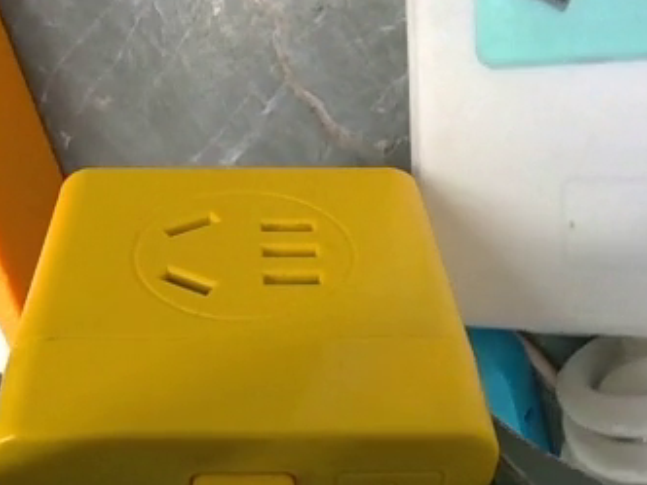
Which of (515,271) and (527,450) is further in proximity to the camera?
(515,271)

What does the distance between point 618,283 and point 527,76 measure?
3.5cm

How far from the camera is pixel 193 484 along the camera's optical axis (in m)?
0.093

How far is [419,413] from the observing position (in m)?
0.095

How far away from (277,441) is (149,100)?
122 millimetres

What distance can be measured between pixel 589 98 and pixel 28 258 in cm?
12.6

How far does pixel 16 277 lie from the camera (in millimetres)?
187

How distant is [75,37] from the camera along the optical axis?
0.647 ft

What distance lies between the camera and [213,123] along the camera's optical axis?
7.46 inches

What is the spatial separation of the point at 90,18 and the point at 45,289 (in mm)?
105

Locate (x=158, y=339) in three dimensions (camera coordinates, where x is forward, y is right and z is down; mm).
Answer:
(102, -20, 12)

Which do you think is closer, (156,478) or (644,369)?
(156,478)

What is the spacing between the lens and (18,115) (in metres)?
0.198

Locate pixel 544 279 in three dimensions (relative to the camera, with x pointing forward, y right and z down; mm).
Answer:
(141, 36, 6)

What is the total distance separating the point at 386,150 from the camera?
17.7 cm

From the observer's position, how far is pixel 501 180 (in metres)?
0.139

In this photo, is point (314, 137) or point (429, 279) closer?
point (429, 279)

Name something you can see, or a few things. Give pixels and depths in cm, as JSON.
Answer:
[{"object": "yellow cube plug adapter", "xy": [242, 417], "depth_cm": 9.2}]
